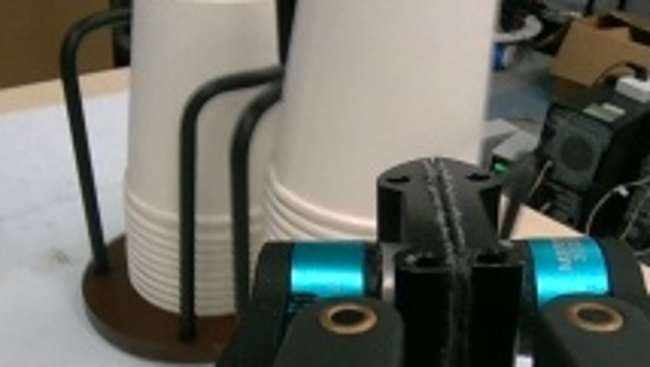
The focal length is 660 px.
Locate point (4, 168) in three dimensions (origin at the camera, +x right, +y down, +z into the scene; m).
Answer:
(-0.198, -0.008, 0.431)

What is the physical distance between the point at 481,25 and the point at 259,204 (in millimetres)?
104

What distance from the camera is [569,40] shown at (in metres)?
2.470

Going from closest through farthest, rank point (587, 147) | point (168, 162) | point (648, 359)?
point (648, 359) → point (168, 162) → point (587, 147)

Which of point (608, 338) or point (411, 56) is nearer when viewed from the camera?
point (608, 338)

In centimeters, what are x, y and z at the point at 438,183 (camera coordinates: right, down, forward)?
(1.8, 0.0, 10.4)

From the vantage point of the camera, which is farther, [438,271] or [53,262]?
[53,262]

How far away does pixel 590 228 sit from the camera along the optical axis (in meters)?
1.569

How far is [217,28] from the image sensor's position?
0.252 m

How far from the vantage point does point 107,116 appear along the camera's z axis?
0.512m

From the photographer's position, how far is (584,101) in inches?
59.50

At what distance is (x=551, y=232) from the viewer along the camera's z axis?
17.75 inches

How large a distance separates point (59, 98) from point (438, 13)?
0.443 m

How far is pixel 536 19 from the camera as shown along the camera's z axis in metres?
3.079

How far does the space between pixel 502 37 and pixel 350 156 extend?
2778mm

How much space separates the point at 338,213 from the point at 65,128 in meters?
0.346

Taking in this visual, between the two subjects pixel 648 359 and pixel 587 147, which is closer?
pixel 648 359

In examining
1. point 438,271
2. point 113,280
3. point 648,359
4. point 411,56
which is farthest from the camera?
point 113,280

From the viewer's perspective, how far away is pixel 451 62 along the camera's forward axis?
0.183 m

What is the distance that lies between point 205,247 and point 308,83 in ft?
0.381

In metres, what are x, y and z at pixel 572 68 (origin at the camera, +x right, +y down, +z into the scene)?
(0.922, -0.426, 2.437)

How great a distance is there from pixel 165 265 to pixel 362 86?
0.152 meters

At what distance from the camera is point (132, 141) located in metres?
0.288
